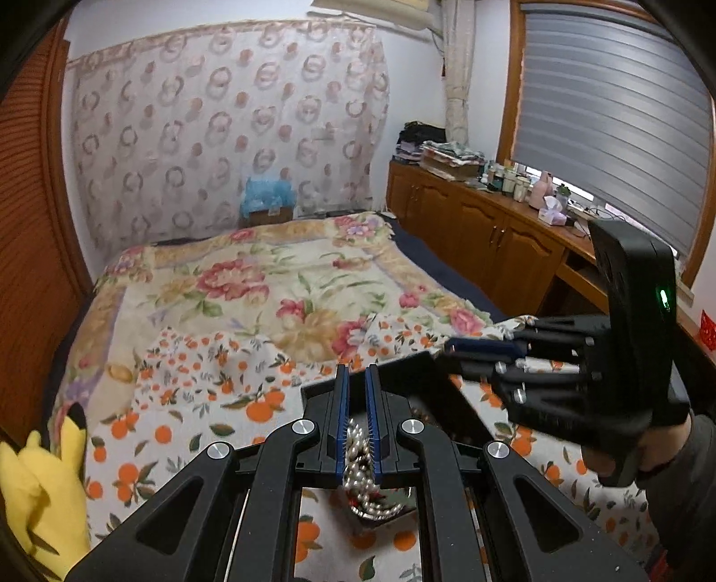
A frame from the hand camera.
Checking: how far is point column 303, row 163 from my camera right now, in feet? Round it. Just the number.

6

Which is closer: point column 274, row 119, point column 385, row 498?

point column 385, row 498

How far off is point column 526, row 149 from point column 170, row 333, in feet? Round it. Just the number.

7

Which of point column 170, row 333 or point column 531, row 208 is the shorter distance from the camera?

point column 170, row 333

